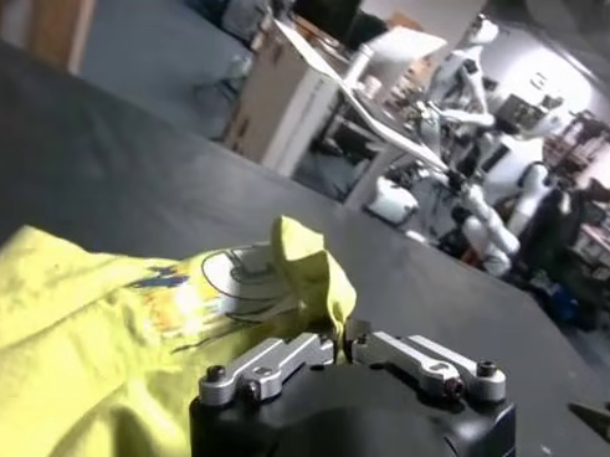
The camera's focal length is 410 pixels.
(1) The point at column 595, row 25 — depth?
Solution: 217.1 in
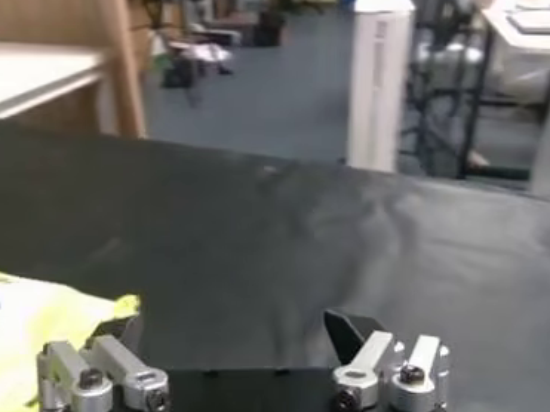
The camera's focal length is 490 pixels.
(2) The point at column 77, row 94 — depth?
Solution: 51.2 in
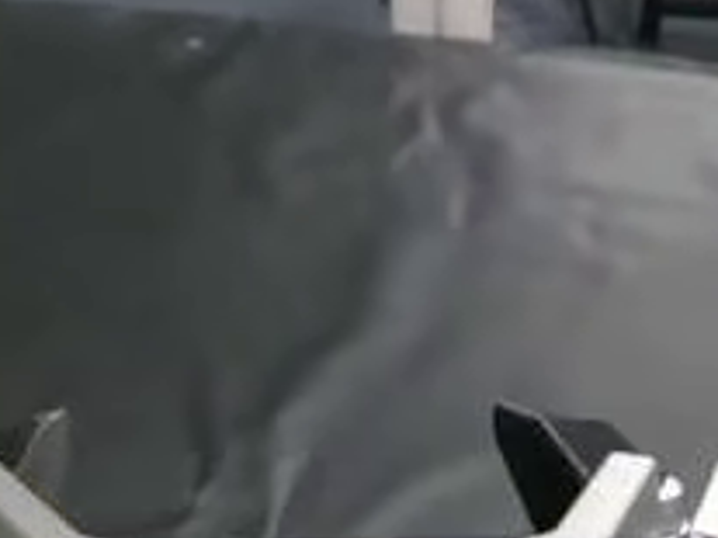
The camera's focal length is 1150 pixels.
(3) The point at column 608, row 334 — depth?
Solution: 16.8 in
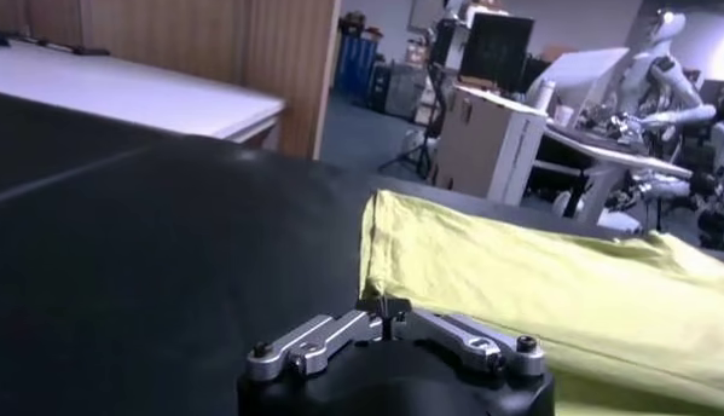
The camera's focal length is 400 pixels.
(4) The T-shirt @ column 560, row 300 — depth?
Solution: 13.9 in
